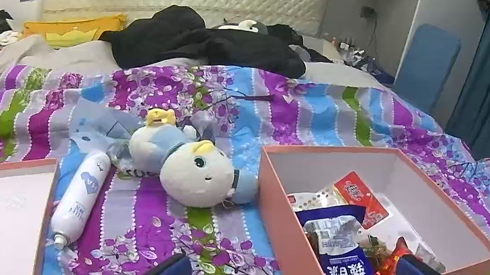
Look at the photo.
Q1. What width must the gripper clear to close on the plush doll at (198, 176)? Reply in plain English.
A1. I'd estimate 11.8 cm.

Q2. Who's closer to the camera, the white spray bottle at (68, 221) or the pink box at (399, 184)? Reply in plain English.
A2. The white spray bottle, I think.

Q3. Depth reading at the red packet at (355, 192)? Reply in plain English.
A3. About 55.3 cm from the camera.

